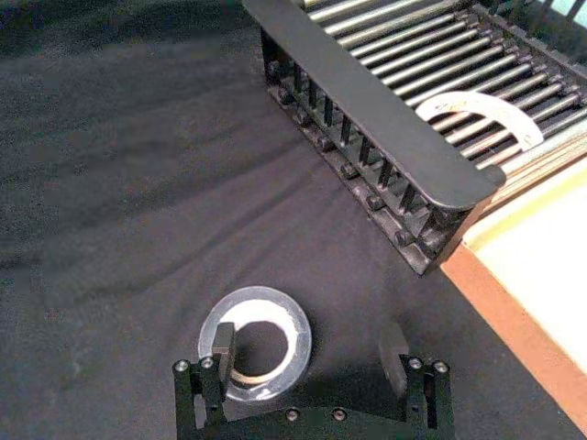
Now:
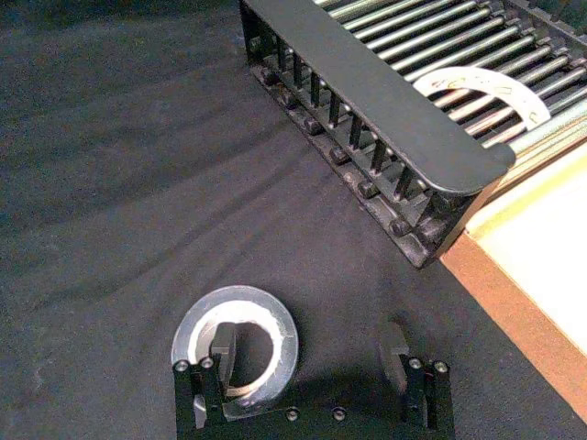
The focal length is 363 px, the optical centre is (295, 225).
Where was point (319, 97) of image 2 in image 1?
[332, 117]
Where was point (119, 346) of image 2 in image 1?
[148, 339]
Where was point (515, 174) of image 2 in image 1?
[509, 192]
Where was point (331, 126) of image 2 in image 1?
[342, 143]
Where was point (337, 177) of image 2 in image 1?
[348, 190]
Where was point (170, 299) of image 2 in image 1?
[194, 298]
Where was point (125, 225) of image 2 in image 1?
[153, 230]
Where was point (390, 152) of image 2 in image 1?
[395, 170]
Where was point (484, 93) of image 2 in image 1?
[484, 116]
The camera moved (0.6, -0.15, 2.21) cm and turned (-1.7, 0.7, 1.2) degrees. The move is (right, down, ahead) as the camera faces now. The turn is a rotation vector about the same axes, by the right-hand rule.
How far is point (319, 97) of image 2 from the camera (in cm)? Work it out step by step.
In image 1: (332, 117)
Lens distortion: small
Without the rotation = (332, 117) rotated by (1.7, -0.7, -1.2) degrees = (325, 105)
Parallax in y = 105 - 97 = 8 px, too small to triangulate
Estimated depth ≈ 25.6 cm
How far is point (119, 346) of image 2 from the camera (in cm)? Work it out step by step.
In image 1: (148, 339)
Lens distortion: small
Without the rotation = (148, 339) rotated by (1.7, -0.7, -1.2) degrees = (146, 331)
Parallax in x = 146 - 119 = 27 px
Pixels from centre = 146 - 295 = -149 px
Depth = (focal length × move right - pixels from centre × move ahead) / parallax = (363 × 0.6 - (-149) × 2.21) / 27 = (217.8 - (-329.29)) / 27 = 547.09 / 27 = 20.3 cm
